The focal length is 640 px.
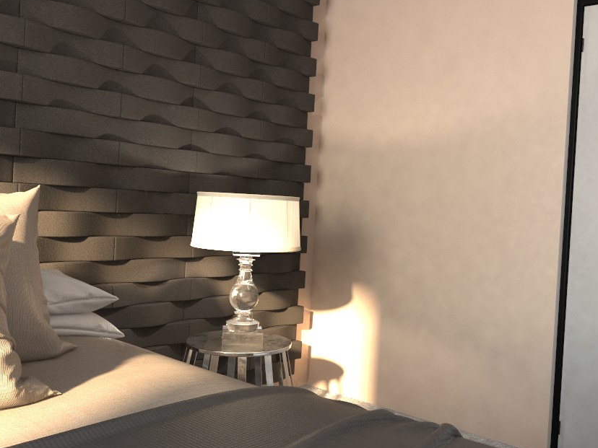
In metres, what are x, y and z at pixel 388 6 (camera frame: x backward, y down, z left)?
(-3.42, -1.18, -0.49)

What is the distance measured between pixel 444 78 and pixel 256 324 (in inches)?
61.0

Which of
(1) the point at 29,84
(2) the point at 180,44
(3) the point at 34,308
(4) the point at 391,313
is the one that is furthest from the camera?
(4) the point at 391,313

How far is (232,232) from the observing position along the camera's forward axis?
8.29 ft

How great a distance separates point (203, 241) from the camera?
2.58 m

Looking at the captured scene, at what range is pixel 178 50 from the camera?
290 cm

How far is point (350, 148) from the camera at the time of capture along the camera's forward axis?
141 inches

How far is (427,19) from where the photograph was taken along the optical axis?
325cm

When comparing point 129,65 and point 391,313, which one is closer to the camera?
point 129,65

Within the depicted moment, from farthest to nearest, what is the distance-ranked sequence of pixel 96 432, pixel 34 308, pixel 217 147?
pixel 217 147, pixel 34 308, pixel 96 432

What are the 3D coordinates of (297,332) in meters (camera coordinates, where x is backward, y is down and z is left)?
(-3.72, 0.63, 0.01)

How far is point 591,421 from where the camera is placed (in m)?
2.70

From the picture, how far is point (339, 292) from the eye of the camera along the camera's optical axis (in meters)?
3.64

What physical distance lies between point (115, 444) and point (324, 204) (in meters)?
2.67

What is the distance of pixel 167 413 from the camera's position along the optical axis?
130 centimetres

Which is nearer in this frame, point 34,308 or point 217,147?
point 34,308

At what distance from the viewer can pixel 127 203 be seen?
276cm

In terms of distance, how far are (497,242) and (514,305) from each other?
0.31 metres

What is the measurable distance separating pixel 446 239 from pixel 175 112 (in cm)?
144

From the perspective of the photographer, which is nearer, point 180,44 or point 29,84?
point 29,84

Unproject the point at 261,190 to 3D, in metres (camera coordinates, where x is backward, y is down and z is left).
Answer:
(-3.36, -0.17, 0.20)

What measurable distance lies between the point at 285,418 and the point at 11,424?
0.53m

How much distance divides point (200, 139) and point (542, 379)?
1.93 m
